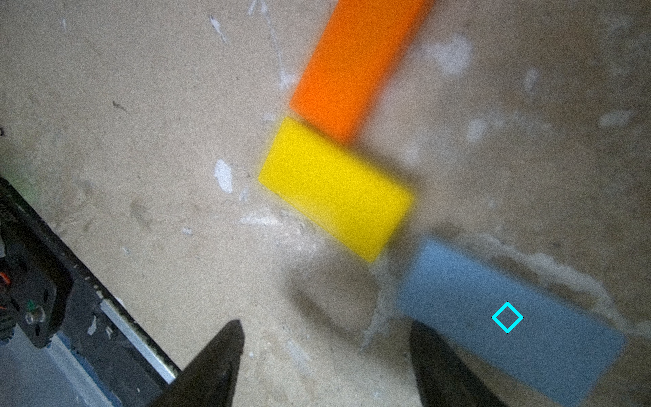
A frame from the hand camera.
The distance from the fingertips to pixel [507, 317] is 66 mm.
